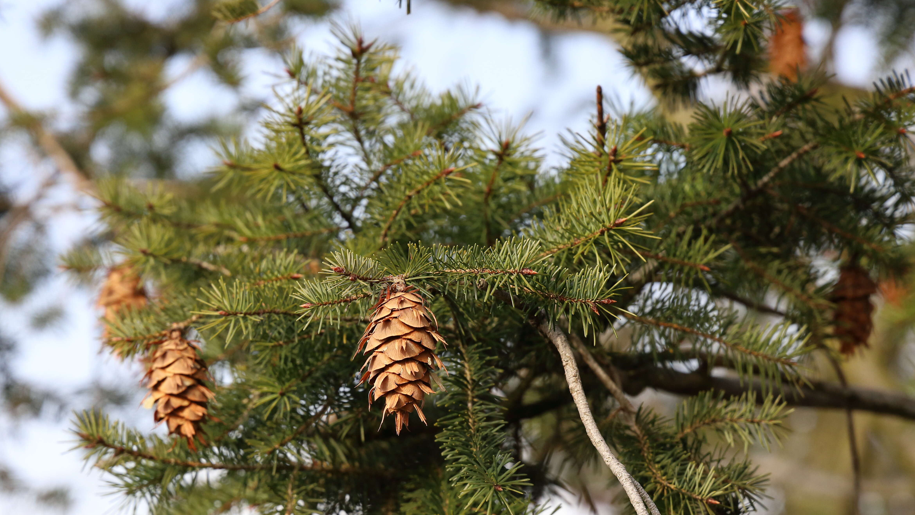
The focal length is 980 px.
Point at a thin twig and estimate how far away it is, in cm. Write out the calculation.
Location: (761, 184)
Edges: (708, 227), (816, 141)
Apparent span = sqrt((816 - 708)**2 + (227 - 141)**2) = 138 px
True span ~ 8.2 cm
Distance from the camera = focal length * true span / apparent span = 980 * 8.2 / 138 = 58.2 cm
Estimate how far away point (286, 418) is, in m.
0.538
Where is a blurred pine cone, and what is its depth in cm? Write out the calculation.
Location: (853, 308)
Edges: (848, 354), (855, 264)
Apparent span = sqrt((855 - 848)**2 + (354 - 264)**2) = 90 px
True span ~ 5.9 cm
Distance from the camera = focal length * true span / apparent span = 980 * 5.9 / 90 = 64.2 cm
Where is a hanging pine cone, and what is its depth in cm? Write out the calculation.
Location: (400, 352)
Edges: (399, 434), (401, 280)
Apparent span = sqrt((401 - 399)**2 + (434 - 280)**2) = 154 px
True span ~ 7.1 cm
Distance from the camera = focal length * true span / apparent span = 980 * 7.1 / 154 = 45.2 cm
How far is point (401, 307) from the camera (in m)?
0.448
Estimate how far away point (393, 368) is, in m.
0.451
